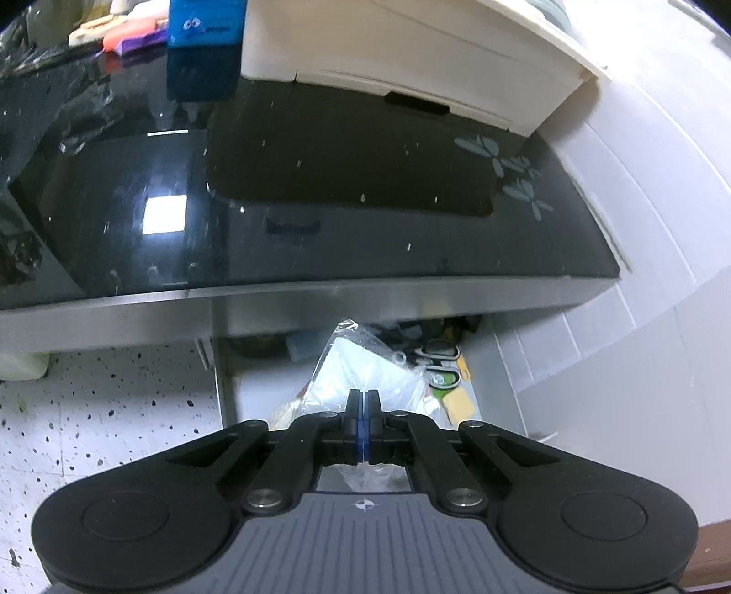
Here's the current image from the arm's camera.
I want to know how far the surface at (454, 185) is from the surface at (374, 137).
approx. 75 mm
I want to know how far the surface at (605, 437) is from the surface at (507, 292).
approx. 289 mm
I want to know how far the surface at (376, 149) is from the surface at (459, 178).
approx. 73 mm
If I'm looking through this camera, how far away is the surface at (313, 422)?
approx. 92 mm
At what distance from the camera does the surface at (376, 149) appear?
approx. 239 mm
Find the distance between the surface at (454, 185) and the camera.
approx. 251 mm
Determine whether the surface at (459, 178) is located at a distance greater than 500 mm from the camera.
nope
